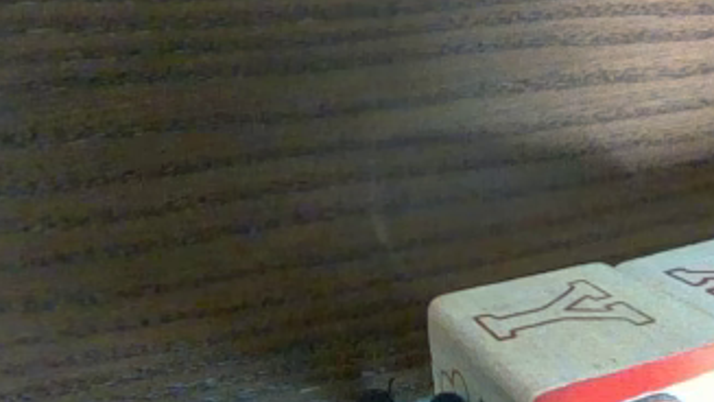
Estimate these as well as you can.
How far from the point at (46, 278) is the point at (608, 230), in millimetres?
Approximately 77 mm.
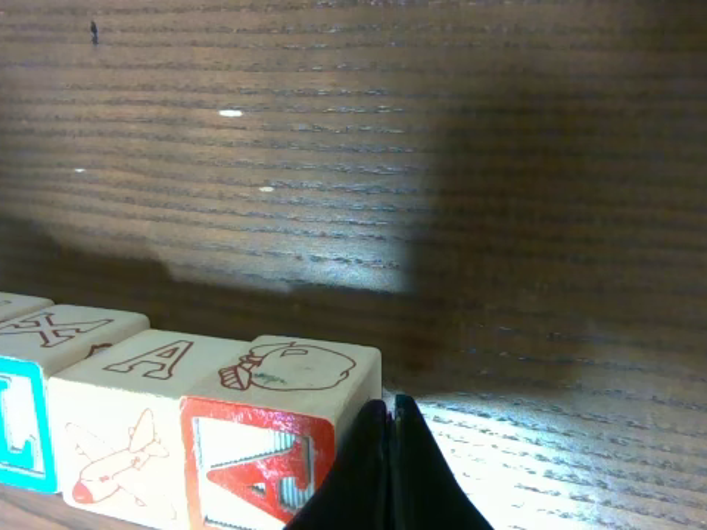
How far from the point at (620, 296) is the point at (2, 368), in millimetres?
Approximately 120 mm.
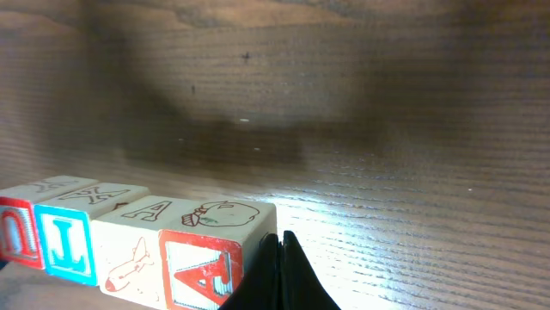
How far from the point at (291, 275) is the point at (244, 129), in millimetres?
Approximately 105 mm.
